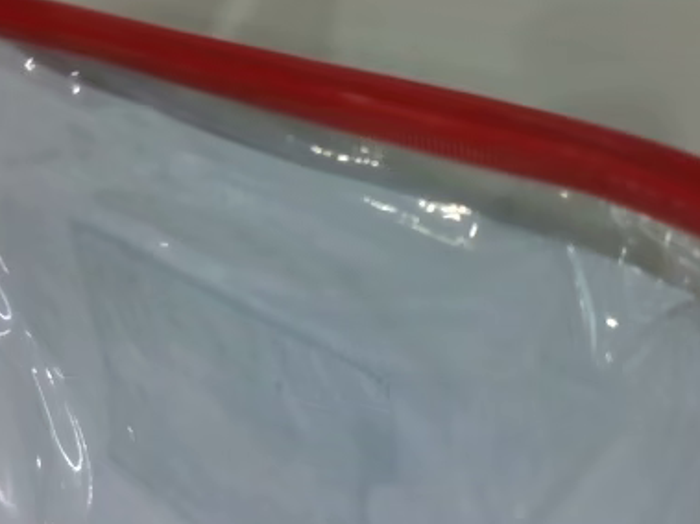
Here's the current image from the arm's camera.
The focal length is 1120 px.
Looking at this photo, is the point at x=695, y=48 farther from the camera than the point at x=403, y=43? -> no
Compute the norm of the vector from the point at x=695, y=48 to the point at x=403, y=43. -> 6.9 cm
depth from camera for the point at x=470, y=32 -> 25.9 cm
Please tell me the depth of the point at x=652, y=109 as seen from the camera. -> 23.1 cm
